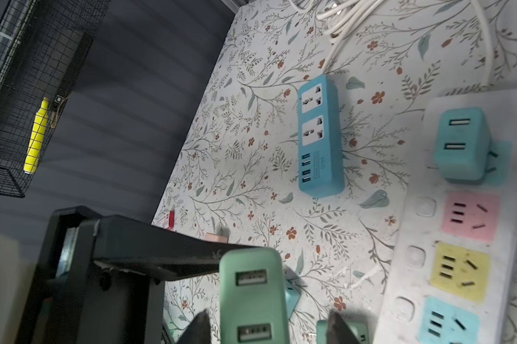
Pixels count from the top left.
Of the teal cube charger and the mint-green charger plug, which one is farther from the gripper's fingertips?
The teal cube charger.
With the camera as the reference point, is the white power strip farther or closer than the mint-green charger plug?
Farther.
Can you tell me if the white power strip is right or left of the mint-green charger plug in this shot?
Right.
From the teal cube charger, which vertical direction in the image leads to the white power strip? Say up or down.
Down.
